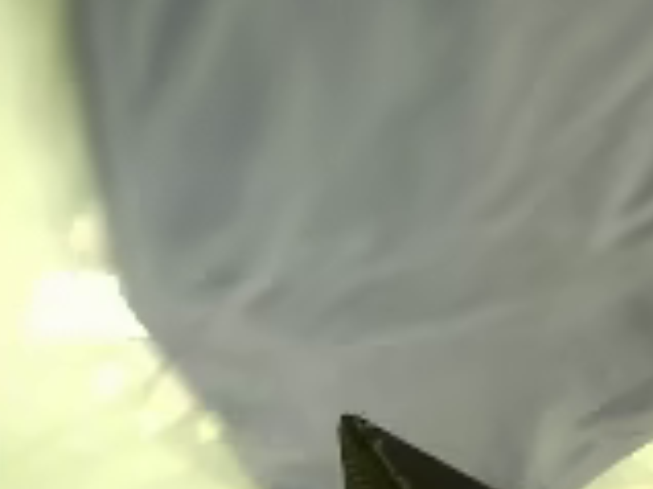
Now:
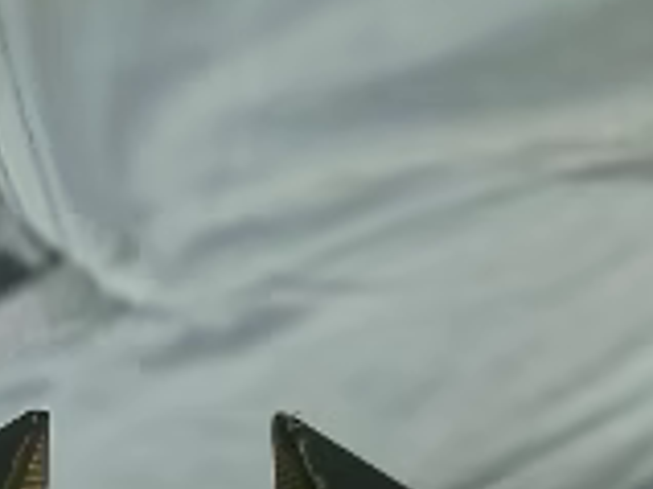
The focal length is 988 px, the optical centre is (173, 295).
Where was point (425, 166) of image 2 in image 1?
out of view
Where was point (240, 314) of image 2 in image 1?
out of view
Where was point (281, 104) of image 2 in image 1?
out of view
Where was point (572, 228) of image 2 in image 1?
out of view
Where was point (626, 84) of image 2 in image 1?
out of view
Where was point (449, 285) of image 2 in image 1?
out of view
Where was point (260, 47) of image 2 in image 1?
out of view
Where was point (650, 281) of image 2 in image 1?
out of view
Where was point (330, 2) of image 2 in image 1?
out of view
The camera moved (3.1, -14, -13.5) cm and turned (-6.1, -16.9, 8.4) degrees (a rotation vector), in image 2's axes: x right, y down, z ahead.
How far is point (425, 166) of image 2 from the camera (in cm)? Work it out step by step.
In image 1: out of view, so can't triangulate
Depth by eye ≈ 26.7 cm
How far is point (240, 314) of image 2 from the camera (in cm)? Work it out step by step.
In image 1: out of view, so can't triangulate
Depth by eye ≈ 27.9 cm
